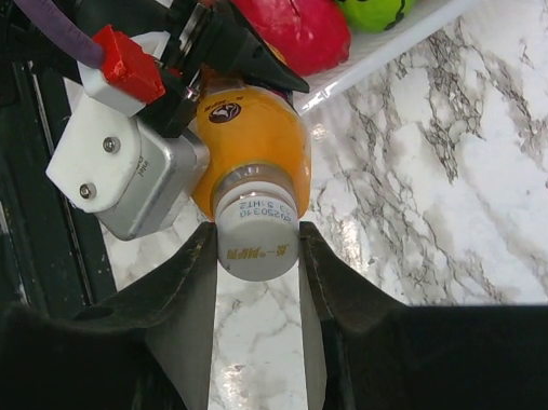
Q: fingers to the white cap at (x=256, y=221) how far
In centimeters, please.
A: 1.4 cm
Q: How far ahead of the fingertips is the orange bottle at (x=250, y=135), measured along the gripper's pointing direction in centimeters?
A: 4.0 cm
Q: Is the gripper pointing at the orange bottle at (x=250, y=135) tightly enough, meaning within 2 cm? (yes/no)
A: Yes
